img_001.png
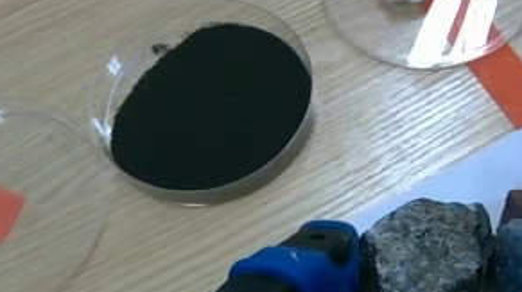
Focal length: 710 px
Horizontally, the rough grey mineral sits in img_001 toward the right.
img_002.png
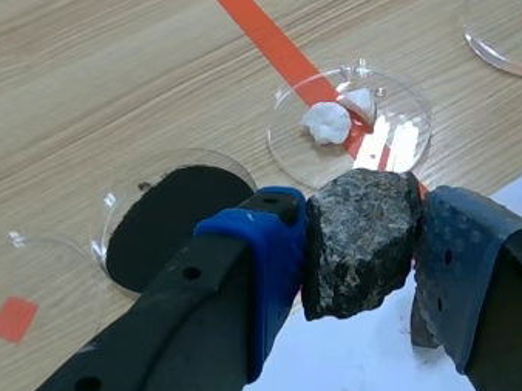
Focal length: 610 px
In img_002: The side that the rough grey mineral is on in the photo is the right.
